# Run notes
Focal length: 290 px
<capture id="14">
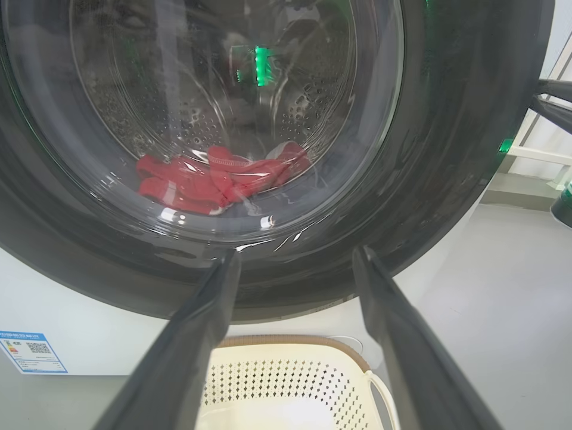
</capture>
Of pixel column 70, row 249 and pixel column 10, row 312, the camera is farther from pixel column 10, row 312.
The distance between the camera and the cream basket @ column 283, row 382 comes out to 0.463 m.
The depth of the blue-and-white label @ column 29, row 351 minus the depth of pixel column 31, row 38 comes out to 0.192 m.
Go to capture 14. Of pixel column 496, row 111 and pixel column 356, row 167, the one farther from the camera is pixel column 356, row 167.
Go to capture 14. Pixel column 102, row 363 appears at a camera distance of 0.435 m.
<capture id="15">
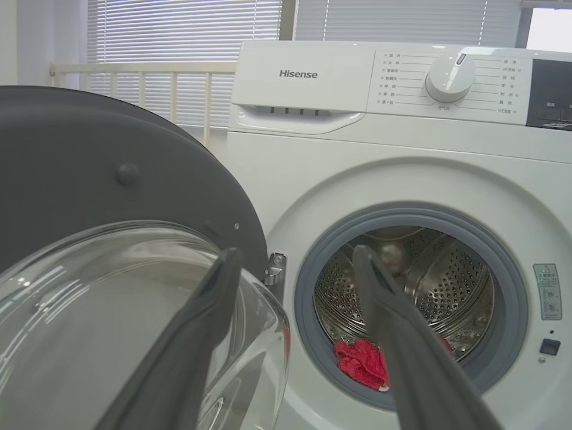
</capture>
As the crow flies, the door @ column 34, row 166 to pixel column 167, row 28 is 1.421 m.
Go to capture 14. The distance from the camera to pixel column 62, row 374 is 0.448 m.
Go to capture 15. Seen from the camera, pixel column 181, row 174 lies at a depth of 0.235 m.
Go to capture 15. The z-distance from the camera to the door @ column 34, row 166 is 0.154 m.
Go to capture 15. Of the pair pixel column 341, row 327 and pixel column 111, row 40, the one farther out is pixel column 111, row 40.
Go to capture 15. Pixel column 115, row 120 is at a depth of 0.188 m.
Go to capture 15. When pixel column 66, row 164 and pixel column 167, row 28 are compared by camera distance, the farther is pixel column 167, row 28.
